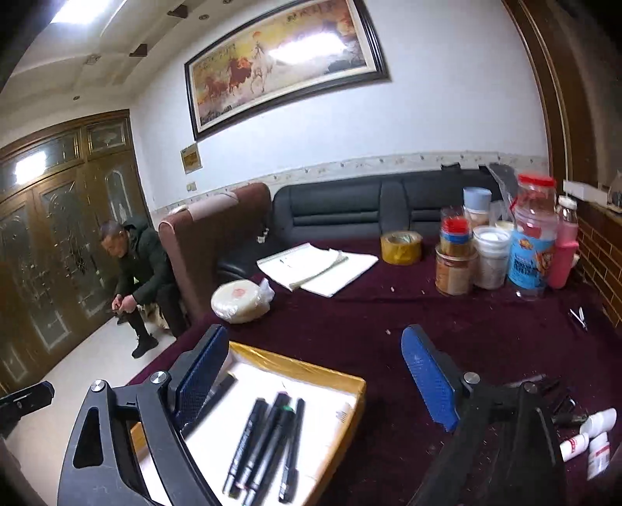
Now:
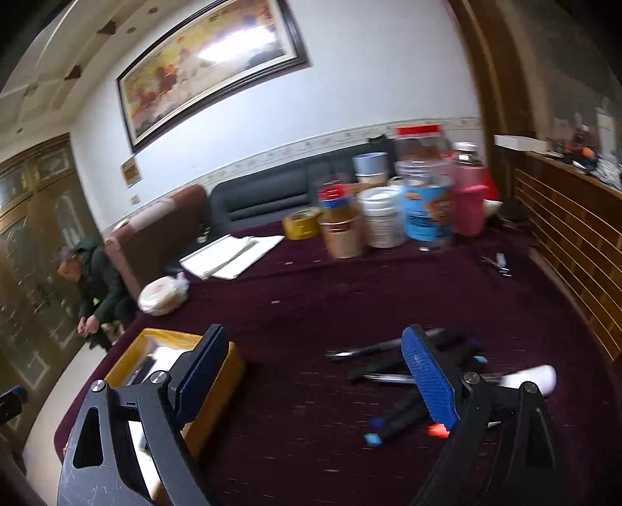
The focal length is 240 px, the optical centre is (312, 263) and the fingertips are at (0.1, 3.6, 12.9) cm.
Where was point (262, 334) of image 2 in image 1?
[377, 367]
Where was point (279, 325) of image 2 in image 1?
[397, 359]
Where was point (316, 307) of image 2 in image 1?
[434, 344]
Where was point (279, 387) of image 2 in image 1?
[410, 427]
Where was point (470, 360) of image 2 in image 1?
[565, 403]
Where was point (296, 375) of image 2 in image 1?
[427, 416]
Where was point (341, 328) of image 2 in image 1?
[463, 369]
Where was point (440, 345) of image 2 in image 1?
[543, 390]
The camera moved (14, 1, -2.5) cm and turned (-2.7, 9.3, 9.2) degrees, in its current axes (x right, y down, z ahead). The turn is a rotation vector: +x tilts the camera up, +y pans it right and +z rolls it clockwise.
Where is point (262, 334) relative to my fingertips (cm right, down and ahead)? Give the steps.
In image 1: (377, 367)
Lens distortion: too large to triangulate
Depth: about 34.5 cm
Right of the camera: about -7.5 cm
Down from the camera: about 10.7 cm
From the fingertips = (right, down, depth) - fingertips = (-7.5, 10.7, 34.5) - (0.1, 3.6, 12.9) = (-7.6, 7.1, 21.6) cm
Between the fingers? no
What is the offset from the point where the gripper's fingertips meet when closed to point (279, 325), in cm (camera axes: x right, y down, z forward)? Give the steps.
In image 1: (397, 359)
Lens distortion: too large to triangulate
Depth: about 35.3 cm
Right of the camera: about -5.0 cm
Down from the camera: about 9.4 cm
From the fingertips = (right, down, depth) - fingertips = (-5.0, 9.4, 35.3) - (0.1, 3.6, 12.9) = (-5.1, 5.8, 22.4) cm
Between the fingers? no
